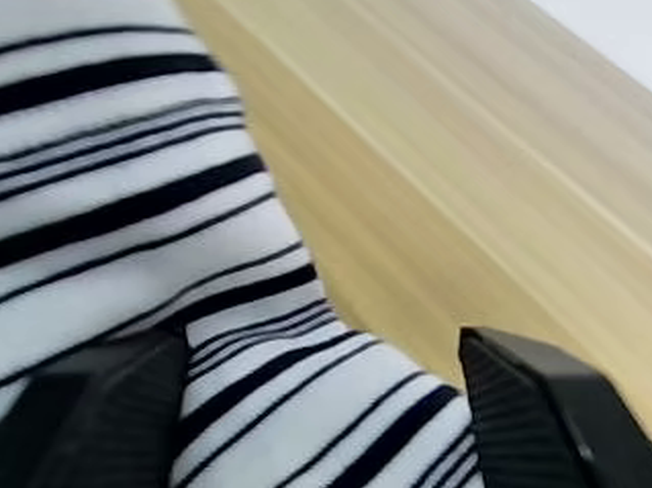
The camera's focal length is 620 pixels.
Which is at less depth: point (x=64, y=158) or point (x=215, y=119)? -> Point (x=64, y=158)
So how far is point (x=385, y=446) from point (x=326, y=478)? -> 1.3 cm
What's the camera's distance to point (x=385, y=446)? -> 10.1 cm
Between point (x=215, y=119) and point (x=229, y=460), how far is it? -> 6.9 cm
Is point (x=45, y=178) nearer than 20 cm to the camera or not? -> Yes
